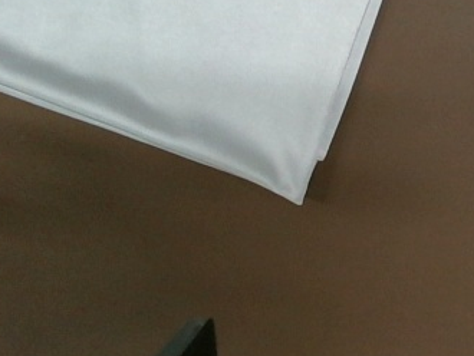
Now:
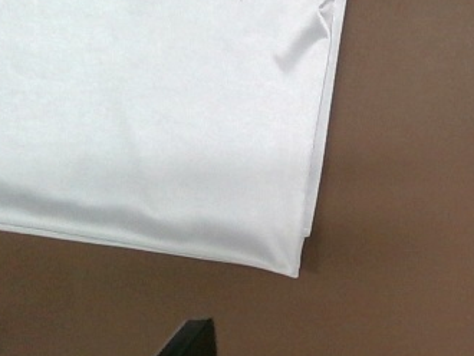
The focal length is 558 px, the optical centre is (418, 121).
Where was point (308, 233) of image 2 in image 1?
[322, 156]
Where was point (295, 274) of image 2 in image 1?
[299, 201]
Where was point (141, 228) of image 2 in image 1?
[130, 111]
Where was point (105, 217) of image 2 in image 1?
[91, 90]
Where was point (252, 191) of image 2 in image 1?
[266, 94]
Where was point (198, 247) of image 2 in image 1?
[193, 146]
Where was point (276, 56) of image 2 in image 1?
out of view
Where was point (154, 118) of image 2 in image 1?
out of view
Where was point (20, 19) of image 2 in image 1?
out of view
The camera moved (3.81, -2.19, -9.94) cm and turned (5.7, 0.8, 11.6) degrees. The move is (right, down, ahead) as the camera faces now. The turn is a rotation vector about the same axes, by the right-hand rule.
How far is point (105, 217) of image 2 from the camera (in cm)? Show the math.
Same point in image 1: (91, 90)
Lens distortion: small
Corrected for the turn = (91, 90) rotated by (-5.7, -0.8, -11.6) degrees = (85, 213)
Parallax in x = 85 − 105 = -20 px
Pixels from centre = 85 − 418 = -333 px
Depth = (focal length × move right − pixels from centre × move ahead) ÷ parallax = (558 × 3.81 − (-333) × (-9.94)) ÷ (-20) = (2125.98 − 3310.02) ÷ (-20) = -1184.04 ÷ (-20) = 59.2 cm
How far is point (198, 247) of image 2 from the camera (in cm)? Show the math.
Same point in image 1: (193, 146)
Lens distortion: small
Corrected for the turn = (193, 146) rotated by (-5.7, -0.8, -11.6) degrees = (196, 249)
Parallax in x = 196 − 198 = -2 px, too small to triangulate
Depth ≈ 59.4 cm
